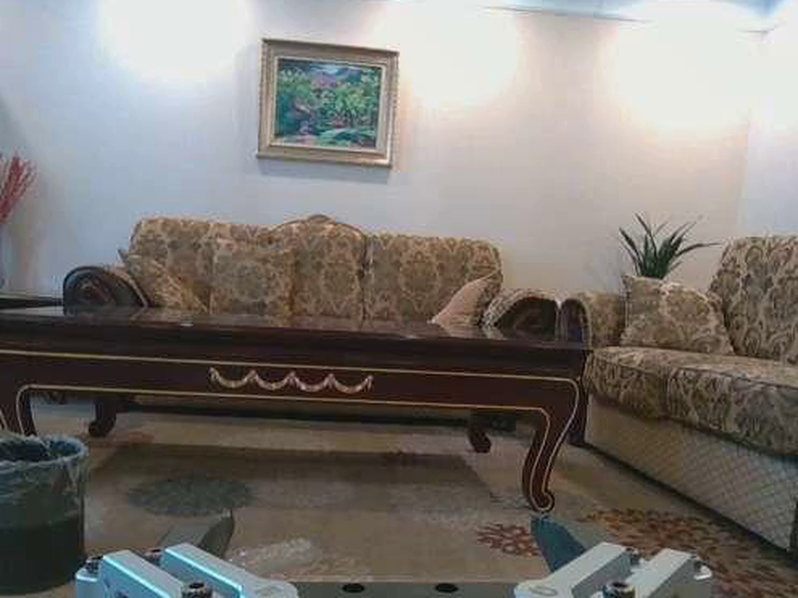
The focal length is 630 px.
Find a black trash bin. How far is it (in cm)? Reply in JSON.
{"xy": [18, 484], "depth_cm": 119.9}
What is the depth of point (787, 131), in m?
3.543
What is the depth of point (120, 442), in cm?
240.0
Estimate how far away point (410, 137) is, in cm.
371.7
